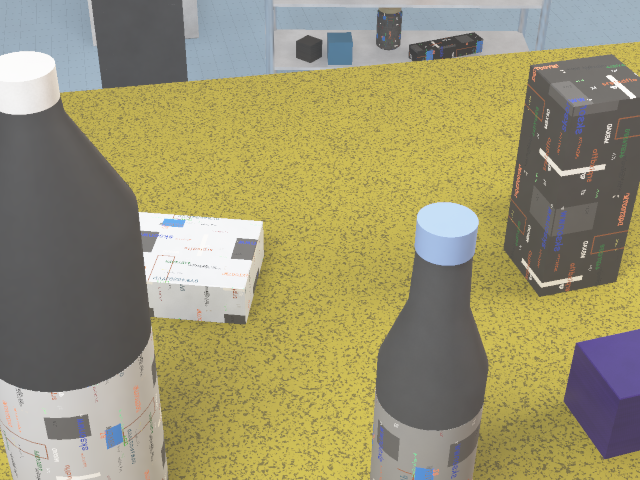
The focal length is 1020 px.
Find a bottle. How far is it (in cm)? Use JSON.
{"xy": [432, 360], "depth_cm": 52.3}
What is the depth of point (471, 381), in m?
0.53
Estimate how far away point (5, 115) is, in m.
0.45
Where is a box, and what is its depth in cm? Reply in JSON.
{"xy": [575, 174], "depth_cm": 75.1}
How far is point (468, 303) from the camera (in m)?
0.52
